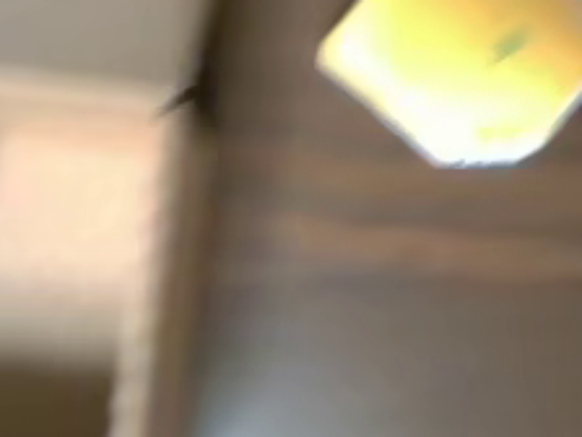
the point at <14, 76> distance from viewpoint:
8.5 inches
the point at <315, 339> depth from viewpoint:
12.2 inches
Euclidean distance the point at <172, 227> to the point at <315, 339>:
3.8 inches
the point at <27, 326> camera depth:
12.2 inches
the point at <32, 201> z-depth:
12.2 inches
